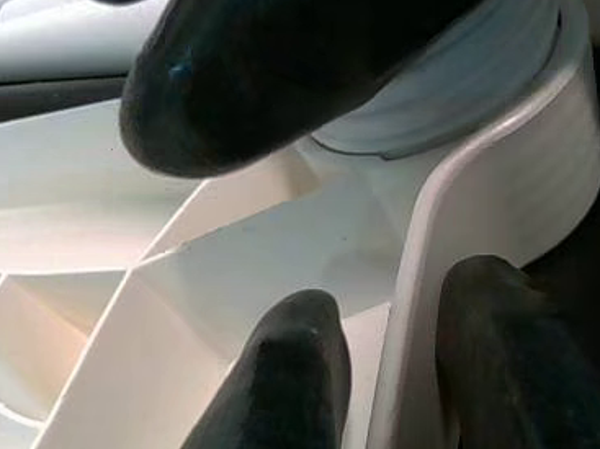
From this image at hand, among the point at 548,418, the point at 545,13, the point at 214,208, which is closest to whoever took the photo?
the point at 548,418

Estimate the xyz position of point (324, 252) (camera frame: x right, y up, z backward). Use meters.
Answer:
(0.005, -0.006, -0.138)

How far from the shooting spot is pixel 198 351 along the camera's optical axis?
0.477 feet

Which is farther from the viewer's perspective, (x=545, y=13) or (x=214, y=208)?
(x=214, y=208)

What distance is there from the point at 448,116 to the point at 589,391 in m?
0.060

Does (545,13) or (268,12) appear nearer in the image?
(268,12)

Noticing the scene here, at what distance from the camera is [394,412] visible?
8.2 centimetres

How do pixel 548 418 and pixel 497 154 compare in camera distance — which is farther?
pixel 497 154

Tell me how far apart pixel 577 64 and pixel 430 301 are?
52 mm

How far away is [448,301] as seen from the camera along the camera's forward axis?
0.089 m

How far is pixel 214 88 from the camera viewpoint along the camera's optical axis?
0.070 metres

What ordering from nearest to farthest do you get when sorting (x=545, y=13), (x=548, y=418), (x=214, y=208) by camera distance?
(x=548, y=418), (x=545, y=13), (x=214, y=208)

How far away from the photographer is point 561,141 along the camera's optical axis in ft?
0.378

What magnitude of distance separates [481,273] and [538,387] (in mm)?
24

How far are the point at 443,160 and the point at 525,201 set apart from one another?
0.021 metres

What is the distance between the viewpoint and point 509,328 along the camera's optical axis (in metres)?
0.072

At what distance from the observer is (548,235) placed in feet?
0.412

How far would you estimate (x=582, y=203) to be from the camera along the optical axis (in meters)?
0.125

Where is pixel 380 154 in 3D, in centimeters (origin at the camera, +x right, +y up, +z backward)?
(1.5, 1.3, -12.3)

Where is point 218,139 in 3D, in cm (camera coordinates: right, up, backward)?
(-0.9, 1.0, -7.5)

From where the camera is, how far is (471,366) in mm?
75

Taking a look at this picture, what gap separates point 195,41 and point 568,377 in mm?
50

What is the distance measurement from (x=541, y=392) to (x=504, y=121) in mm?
59
